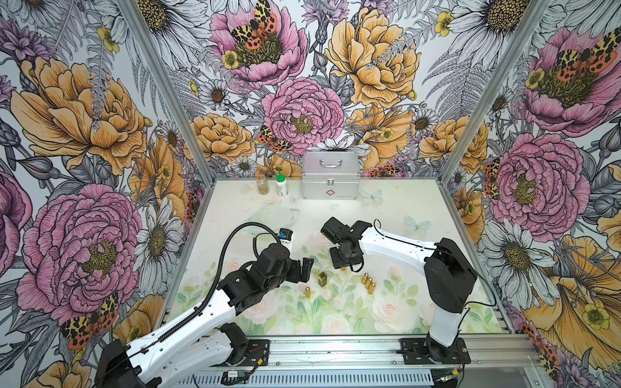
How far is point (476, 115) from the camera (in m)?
0.98
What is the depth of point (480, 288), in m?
0.89
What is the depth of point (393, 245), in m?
0.56
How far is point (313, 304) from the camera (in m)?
0.85
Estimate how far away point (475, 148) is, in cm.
103.7
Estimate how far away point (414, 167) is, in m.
1.24
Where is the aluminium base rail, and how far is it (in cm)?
(340, 361), 74.8 cm
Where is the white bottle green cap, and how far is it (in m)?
(281, 183), 1.119 m
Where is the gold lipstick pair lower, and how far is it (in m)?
(370, 286), 0.847 m
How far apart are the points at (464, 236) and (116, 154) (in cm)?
130.0
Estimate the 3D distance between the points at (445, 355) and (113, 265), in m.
0.94
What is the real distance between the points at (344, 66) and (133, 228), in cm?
87.8
